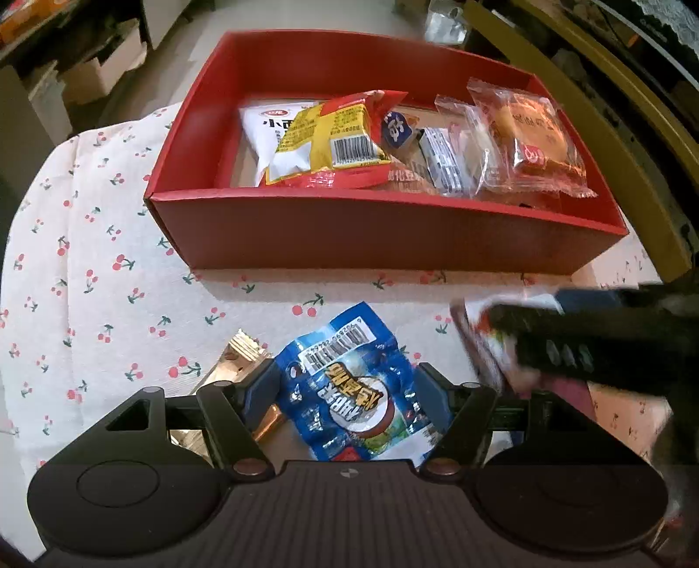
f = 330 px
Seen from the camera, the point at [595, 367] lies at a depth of 9.0 centimetres.
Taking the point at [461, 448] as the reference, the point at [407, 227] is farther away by 8.8 centimetres.
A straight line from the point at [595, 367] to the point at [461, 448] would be 6.7 centimetres long.
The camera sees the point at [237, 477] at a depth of 5.7 centimetres.
